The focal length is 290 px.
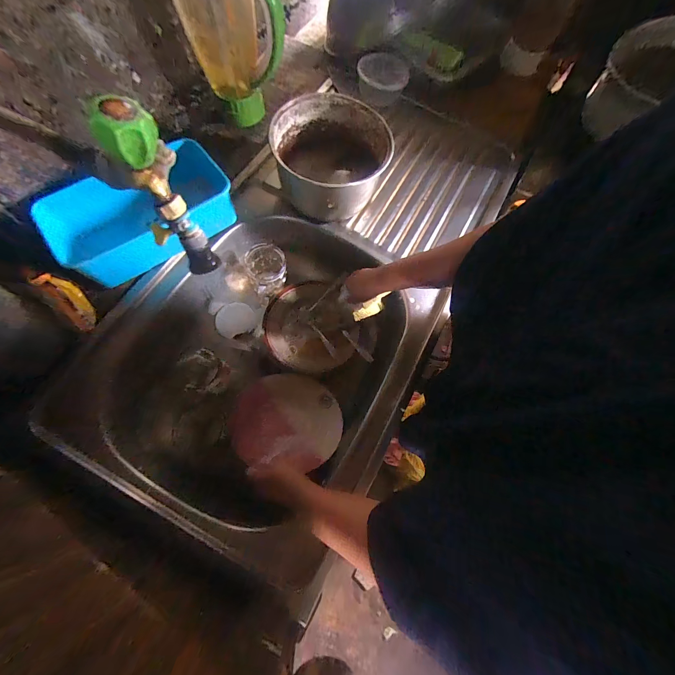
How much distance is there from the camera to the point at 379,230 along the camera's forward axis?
590mm

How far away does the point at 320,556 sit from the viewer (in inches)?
15.63

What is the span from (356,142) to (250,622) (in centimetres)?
77.1

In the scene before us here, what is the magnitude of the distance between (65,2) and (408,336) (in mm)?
688

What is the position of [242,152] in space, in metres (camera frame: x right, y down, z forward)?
(-0.203, -0.394, 0.621)

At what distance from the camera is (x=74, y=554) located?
0.272 metres

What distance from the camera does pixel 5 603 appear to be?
209 millimetres

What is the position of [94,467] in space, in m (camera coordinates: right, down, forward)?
(-0.338, 0.180, 0.406)

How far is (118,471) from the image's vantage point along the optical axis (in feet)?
1.377

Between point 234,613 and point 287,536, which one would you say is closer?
point 234,613

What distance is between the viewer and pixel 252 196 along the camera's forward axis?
587 mm

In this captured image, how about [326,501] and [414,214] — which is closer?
[326,501]

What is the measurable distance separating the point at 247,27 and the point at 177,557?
831 millimetres

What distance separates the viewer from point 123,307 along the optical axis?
491 millimetres

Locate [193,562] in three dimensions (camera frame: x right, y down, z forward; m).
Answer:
(-0.197, 0.308, 0.400)

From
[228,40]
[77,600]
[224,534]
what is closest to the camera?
[77,600]

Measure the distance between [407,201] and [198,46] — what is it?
46.3cm

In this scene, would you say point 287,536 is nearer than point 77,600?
No

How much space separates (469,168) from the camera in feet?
2.157

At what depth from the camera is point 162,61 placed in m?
0.542

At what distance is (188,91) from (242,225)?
321 millimetres

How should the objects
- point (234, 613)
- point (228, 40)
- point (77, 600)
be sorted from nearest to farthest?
1. point (77, 600)
2. point (234, 613)
3. point (228, 40)

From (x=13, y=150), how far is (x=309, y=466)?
660 millimetres
